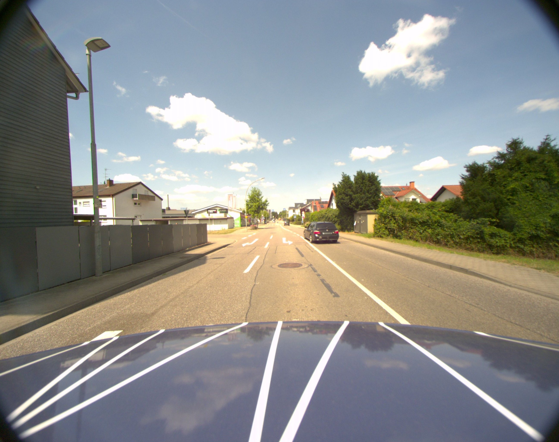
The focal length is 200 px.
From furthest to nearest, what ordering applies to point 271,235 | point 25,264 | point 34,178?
1. point 271,235
2. point 34,178
3. point 25,264

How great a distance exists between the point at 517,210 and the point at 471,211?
2135 mm

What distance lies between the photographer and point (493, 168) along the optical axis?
47.3ft

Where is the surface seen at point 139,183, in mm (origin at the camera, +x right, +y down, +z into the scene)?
(-30032, -8536, 41798)

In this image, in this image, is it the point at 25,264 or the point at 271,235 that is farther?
the point at 271,235

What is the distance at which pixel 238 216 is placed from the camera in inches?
2059

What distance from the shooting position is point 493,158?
47.2 feet

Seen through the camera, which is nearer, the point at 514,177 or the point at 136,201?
the point at 514,177

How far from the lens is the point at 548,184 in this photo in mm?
12391

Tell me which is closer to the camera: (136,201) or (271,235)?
(271,235)

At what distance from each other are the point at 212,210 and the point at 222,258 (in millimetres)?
45313

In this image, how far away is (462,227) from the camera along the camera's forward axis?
1331 centimetres

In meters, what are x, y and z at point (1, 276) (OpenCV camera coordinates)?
(-5.40, 1.03, 3.81)

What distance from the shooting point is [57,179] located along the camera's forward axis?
7330 mm

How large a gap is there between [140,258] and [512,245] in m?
20.6

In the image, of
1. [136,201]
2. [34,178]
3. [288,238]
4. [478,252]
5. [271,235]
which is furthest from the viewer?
[136,201]

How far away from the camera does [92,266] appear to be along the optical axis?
551cm

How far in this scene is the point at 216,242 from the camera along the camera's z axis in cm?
1636

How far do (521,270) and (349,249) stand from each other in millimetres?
6372

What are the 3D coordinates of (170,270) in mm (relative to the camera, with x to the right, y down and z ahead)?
(-3880, 1663, 6950)

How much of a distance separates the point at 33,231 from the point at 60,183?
1922 millimetres

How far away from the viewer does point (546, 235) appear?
1180cm

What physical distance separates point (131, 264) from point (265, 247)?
7111 mm
